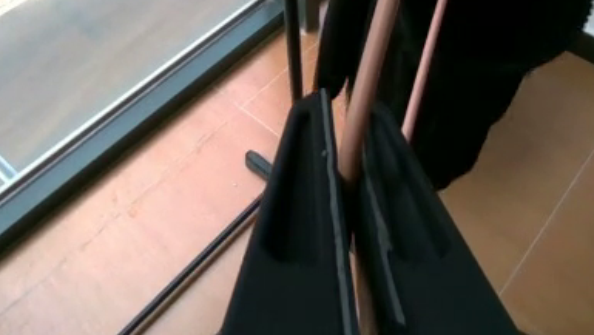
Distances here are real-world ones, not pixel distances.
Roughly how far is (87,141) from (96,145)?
0.032 meters

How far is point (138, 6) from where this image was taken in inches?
48.67

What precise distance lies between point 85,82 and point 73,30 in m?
0.160

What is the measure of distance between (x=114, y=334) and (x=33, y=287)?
0.227 metres

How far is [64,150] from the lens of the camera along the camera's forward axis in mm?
1294

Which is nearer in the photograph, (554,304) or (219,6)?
(554,304)

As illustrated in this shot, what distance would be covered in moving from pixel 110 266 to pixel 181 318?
8.31 inches

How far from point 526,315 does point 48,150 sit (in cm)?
119.9

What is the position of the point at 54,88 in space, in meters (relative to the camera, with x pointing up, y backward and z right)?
(0.193, -1.210, -0.589)

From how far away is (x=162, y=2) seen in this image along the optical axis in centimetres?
128.2

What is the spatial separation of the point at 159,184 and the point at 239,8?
1.986 feet

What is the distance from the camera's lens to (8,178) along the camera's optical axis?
1263 mm

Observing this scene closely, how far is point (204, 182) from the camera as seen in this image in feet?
4.116

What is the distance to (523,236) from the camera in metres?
1.150

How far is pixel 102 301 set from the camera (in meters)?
1.118

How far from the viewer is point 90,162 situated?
125.7 centimetres

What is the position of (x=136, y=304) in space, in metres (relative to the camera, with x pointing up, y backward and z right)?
(-0.295, -1.111, -0.348)

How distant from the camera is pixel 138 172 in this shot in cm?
127.6

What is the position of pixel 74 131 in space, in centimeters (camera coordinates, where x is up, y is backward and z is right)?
(9.4, -130.6, -57.9)
